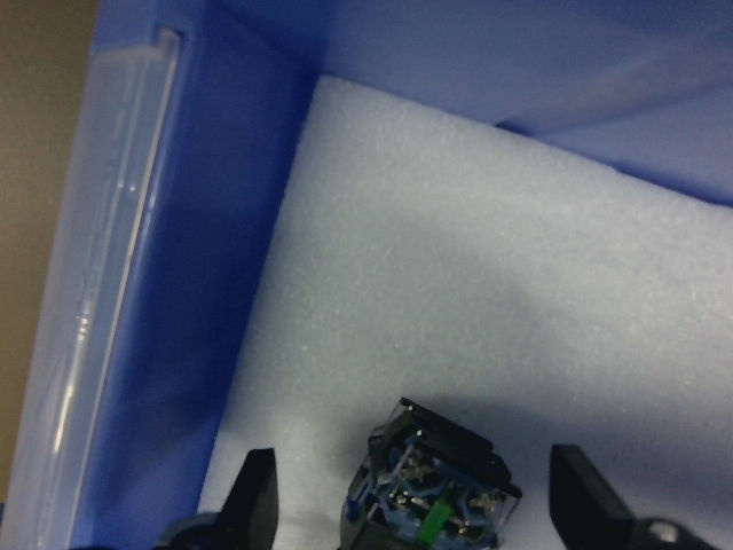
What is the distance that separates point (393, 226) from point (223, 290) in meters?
0.051

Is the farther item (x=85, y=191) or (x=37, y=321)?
(x=37, y=321)

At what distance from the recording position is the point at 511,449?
167 mm

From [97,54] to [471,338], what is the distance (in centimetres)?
12.2

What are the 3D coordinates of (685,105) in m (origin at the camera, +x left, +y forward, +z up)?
(-0.052, 0.087, 0.028)

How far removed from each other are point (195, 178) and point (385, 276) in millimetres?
61

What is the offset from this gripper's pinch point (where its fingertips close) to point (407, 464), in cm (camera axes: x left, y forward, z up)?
(0.3, -2.4, 0.9)

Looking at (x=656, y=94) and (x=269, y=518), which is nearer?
(x=656, y=94)

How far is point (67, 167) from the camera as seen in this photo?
17.5cm

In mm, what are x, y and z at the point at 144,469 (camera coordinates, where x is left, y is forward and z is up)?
(60, 140, -52)

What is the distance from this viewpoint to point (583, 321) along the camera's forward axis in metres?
0.159

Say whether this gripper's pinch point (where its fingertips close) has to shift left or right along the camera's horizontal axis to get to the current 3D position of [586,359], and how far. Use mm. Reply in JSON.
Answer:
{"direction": "right", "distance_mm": 54}

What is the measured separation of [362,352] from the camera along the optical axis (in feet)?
0.525

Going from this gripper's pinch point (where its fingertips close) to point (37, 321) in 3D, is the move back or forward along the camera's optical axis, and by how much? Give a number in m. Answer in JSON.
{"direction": "forward", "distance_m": 0.023}

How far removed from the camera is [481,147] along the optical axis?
0.151 metres

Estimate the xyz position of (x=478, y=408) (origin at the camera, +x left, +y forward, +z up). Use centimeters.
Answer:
(-3.3, 16.4, -4.1)

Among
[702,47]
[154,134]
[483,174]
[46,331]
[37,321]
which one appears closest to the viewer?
[702,47]

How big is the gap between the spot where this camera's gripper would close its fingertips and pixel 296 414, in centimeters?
3.8

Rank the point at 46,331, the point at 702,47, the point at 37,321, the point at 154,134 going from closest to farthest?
the point at 702,47, the point at 154,134, the point at 46,331, the point at 37,321

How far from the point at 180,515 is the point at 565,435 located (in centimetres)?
12.3

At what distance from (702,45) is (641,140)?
5.2 centimetres

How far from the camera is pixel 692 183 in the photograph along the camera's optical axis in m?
0.139

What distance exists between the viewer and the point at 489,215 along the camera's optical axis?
0.503ft

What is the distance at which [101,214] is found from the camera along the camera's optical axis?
0.118m

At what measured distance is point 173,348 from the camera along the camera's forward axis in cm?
13.4

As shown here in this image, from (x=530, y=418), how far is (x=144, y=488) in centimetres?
11.4

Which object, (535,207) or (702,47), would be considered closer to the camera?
(702,47)
